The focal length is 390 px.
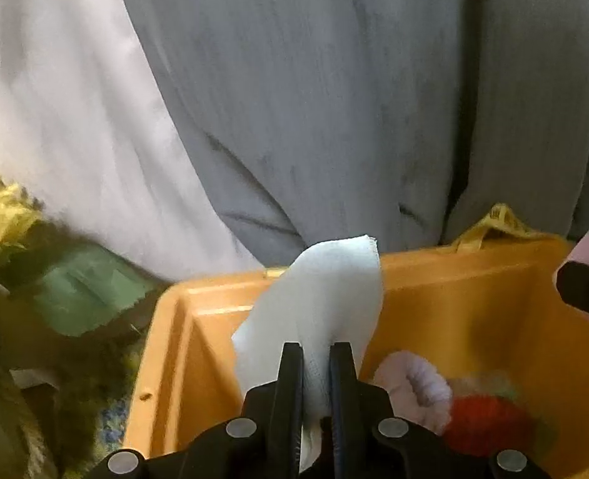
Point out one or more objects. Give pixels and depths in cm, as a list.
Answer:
- pale scrunchie (414, 388): 24.8 cm
- orange bin (476, 282): 25.2 cm

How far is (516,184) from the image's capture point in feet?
0.791

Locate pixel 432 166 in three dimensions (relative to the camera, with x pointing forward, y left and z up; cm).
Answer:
(25.5, -9.6, 5.2)

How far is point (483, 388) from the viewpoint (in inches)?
11.39

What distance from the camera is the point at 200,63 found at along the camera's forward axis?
0.691 ft

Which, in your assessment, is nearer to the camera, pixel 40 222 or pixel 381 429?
pixel 381 429

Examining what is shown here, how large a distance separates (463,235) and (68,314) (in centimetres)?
26.7

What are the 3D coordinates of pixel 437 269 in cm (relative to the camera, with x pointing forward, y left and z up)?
(24.8, -9.7, -2.0)

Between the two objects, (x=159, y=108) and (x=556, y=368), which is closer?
(x=556, y=368)

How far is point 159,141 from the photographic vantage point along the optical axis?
0.294 meters

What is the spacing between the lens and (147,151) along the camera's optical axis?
0.286 m

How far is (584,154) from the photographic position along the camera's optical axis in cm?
23.2

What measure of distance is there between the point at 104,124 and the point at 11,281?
0.130 metres

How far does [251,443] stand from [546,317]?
26.8 centimetres

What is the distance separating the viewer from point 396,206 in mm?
267

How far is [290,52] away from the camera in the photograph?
0.189 metres

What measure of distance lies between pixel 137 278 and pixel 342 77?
189mm

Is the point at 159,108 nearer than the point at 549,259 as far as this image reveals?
No
